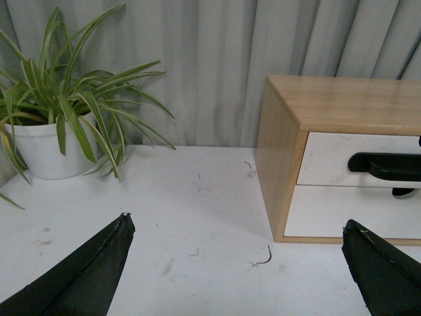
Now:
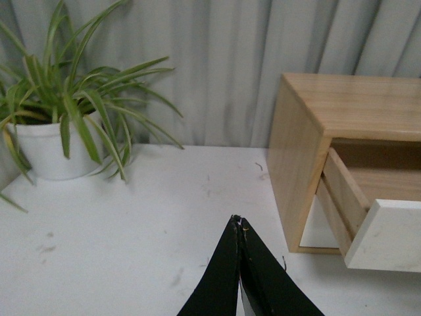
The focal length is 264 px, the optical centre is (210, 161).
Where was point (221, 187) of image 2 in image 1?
[211, 184]
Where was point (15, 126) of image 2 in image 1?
[12, 126]
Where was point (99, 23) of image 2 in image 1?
[93, 29]
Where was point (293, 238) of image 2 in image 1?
[278, 228]
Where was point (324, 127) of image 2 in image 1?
[301, 122]
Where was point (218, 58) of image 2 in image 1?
[207, 61]
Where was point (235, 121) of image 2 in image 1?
[225, 122]
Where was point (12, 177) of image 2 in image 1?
[8, 177]
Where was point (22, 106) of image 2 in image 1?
[19, 107]
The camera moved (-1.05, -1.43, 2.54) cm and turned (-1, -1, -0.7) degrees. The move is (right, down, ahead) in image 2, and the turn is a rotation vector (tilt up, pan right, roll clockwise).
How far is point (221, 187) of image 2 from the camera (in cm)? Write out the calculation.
Same point in image 1: (211, 184)
Lens distortion: small
Without the rotation = (211, 184) rotated by (1, 1, 0.7) degrees = (215, 179)
Disparity in y = 179 - 187 = -8 px, too small to triangulate
Estimated depth ≈ 54.4 cm
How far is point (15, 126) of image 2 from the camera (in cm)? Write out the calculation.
Same point in image 1: (12, 126)
Lens distortion: small
Without the rotation = (12, 126) rotated by (1, 1, 0.7) degrees = (19, 119)
Disparity in y = 119 - 126 = -7 px, too small to triangulate
Estimated depth ≈ 45.3 cm
